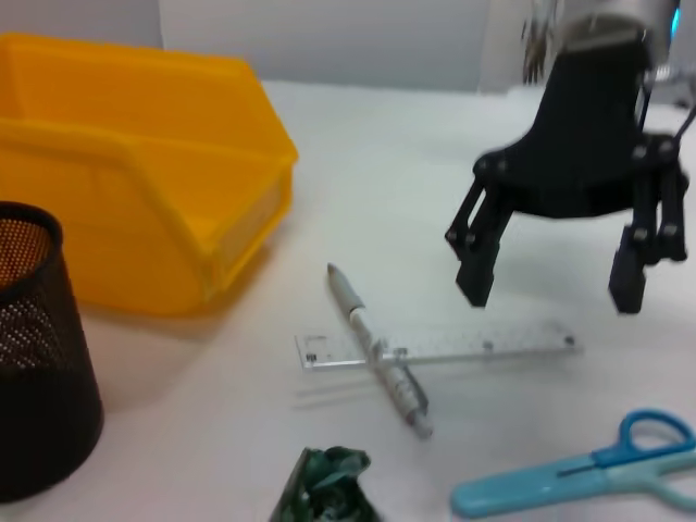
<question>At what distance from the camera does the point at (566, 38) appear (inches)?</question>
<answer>12.9</answer>
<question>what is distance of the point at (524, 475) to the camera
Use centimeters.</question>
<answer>29.5</answer>
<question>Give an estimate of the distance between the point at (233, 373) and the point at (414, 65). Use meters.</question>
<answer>0.577</answer>
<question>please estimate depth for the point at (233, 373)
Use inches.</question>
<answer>14.0</answer>
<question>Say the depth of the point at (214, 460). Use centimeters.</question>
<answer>30.7</answer>
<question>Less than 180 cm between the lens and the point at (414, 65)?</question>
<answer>Yep.</answer>
